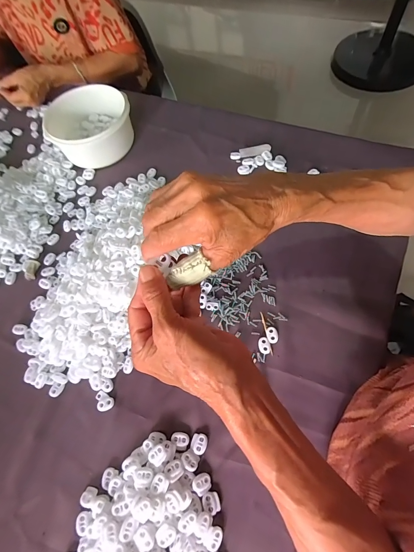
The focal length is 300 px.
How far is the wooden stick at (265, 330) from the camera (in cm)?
42.2
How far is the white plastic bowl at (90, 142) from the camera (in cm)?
59.0
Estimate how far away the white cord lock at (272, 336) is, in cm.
41.8
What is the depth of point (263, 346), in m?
0.411
